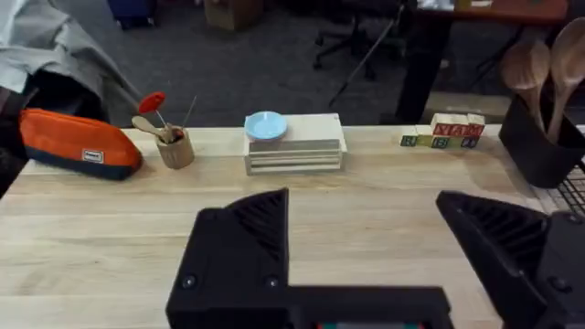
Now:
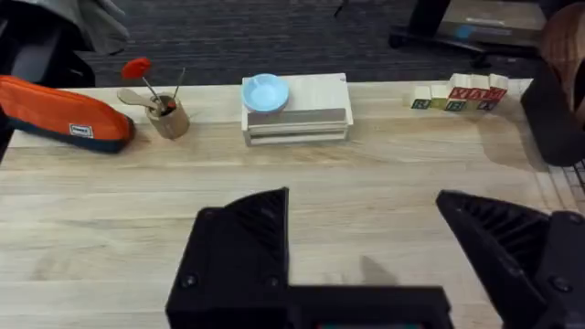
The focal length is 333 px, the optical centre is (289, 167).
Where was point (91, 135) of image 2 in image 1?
[102, 161]
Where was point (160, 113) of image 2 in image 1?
[169, 141]
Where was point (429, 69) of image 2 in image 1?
hidden
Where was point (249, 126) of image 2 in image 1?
[251, 153]
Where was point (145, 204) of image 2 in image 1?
[145, 224]
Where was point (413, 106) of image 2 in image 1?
[402, 143]
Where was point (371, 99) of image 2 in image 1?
[363, 138]
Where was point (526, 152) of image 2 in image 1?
[512, 181]
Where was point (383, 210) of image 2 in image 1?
[380, 230]
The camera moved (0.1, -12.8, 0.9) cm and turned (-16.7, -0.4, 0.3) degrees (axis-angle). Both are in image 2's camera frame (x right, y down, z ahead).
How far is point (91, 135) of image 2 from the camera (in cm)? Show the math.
In image 1: (102, 161)
Lens distortion: small
With the camera's turn undone = (102, 161) rotated by (16.7, 0.4, -0.3) degrees = (96, 62)
Parallax in y = 62 − 135 = -73 px
Pixels from centre = 62 − 167 = -105 px
Depth = (focal length × move down − pixels from centre × move ahead) / parallax = (333 × (-12.8) − (-105) × 0.9) / (-73) = (-4262.4 − (-94.5)) / (-73) = -4167.9 / (-73) = 57.1 cm
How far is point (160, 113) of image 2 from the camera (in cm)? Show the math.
In image 1: (169, 141)
Lens distortion: small
With the camera's turn undone = (169, 141) rotated by (16.7, 0.4, -0.3) degrees = (163, 39)
Parallax in y = 39 − 113 = -74 px
Pixels from centre = 39 − 167 = -128 px
Depth = (focal length × move down − pixels from centre × move ahead) / parallax = (333 × (-12.8) − (-128) × 0.9) / (-74) = (-4262.4 − (-115.2)) / (-74) = -4147.2 / (-74) = 56.0 cm
